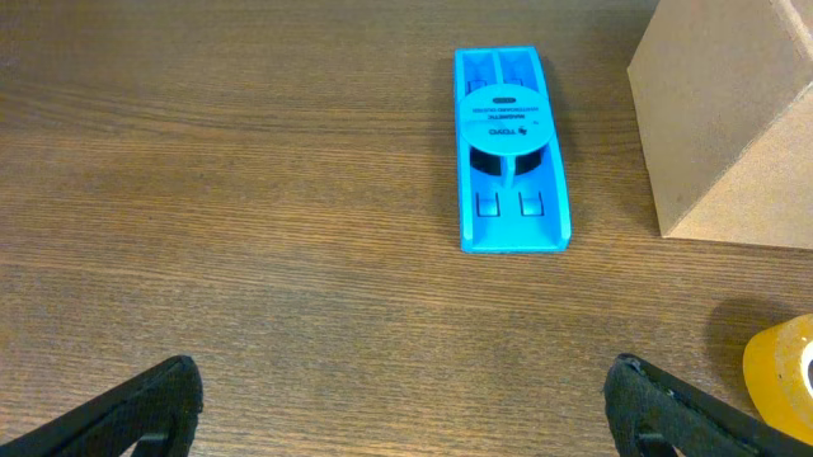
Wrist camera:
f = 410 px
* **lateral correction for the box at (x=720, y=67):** right
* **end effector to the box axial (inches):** 4.5
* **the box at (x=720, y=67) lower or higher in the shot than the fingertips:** higher
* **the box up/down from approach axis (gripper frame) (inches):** up 2.3
